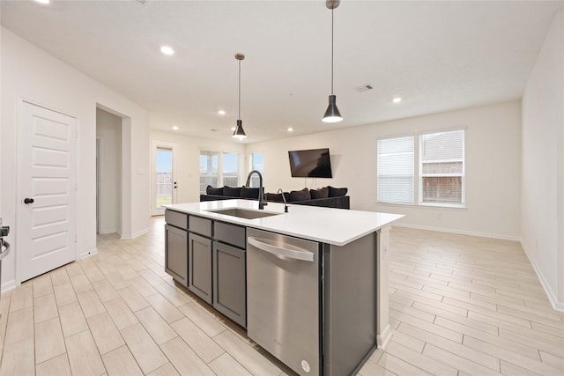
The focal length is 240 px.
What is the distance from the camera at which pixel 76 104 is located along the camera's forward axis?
3.41 metres

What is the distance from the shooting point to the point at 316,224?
1686 mm

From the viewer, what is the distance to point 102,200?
5.02 metres

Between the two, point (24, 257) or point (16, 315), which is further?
point (24, 257)

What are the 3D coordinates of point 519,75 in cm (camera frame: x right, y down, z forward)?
(341, -162, 344)

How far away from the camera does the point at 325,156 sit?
7211 mm

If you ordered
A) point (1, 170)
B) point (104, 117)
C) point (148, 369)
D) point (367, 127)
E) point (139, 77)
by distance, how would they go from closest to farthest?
point (148, 369) < point (1, 170) < point (139, 77) < point (104, 117) < point (367, 127)

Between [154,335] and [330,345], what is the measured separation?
4.55ft

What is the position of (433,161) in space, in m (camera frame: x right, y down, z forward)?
(3.47, -0.61, 5.50)

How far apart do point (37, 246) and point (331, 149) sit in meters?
6.53

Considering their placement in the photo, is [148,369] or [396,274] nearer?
[148,369]

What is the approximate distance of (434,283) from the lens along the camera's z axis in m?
2.76

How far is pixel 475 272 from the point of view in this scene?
3.05 meters

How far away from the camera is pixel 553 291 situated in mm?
2316

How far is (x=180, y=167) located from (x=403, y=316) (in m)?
7.52

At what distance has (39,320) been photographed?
6.59ft

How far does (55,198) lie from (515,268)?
610 cm

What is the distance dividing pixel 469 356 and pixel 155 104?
5.72 metres

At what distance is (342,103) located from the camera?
15.3ft

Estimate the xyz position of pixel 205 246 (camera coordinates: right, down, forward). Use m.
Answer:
(-0.68, 0.53, 2.13)

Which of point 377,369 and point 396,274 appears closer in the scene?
point 377,369

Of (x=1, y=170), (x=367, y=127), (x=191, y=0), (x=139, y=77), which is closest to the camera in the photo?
(x=191, y=0)

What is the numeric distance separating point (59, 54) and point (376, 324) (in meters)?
4.53
